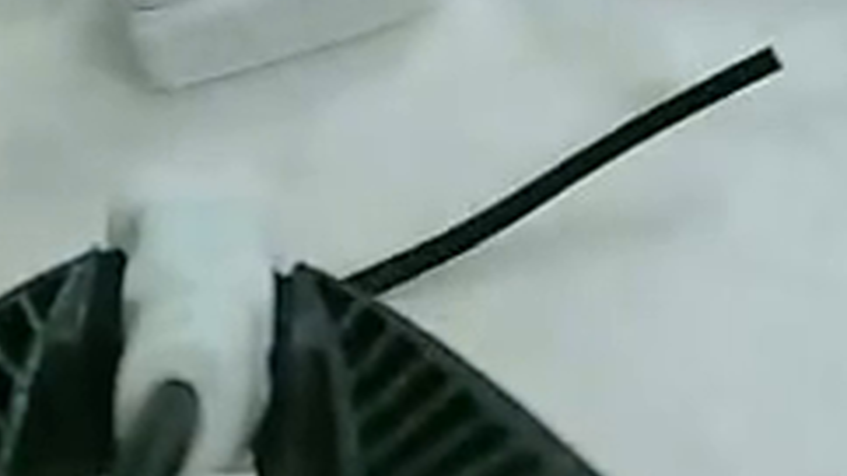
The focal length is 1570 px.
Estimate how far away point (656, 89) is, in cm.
25.1
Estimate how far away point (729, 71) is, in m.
0.246
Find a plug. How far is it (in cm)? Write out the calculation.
Pixel: (194, 271)
Opposite edges: (124, 323), (271, 323)
Size in pixels = 271 - 124 = 147 px
True size ≈ 1.2 cm
Distance = focal length * true size / size in pixels = 1570 * 1.2 / 147 = 12.8 cm
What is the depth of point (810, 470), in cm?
21.7
